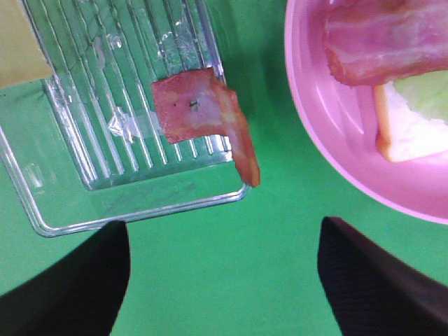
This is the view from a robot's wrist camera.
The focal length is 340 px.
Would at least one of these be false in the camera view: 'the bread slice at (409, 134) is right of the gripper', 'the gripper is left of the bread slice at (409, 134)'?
no
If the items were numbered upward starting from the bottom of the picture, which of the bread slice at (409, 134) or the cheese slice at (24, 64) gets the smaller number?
the bread slice
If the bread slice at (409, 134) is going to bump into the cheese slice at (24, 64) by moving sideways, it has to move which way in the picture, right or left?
left
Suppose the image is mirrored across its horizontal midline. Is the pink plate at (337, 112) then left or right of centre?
right
